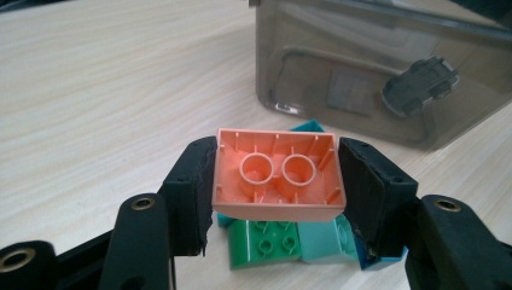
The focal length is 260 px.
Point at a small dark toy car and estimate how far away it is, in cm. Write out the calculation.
Position in the image: (420, 85)
Endpoints: (388, 107), (450, 65)
Span in the image = sqrt((450 - 388)^2 + (107 - 65)^2) = 75 px
Real span: about 5.4 cm
Distance from the camera = focal length * real span / span in the image = 260 * 5.4 / 75 = 18.7 cm
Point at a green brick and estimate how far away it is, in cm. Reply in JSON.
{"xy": [262, 245], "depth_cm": 17.7}
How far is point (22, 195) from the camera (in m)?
0.20
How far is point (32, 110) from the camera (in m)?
0.25
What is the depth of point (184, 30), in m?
0.35
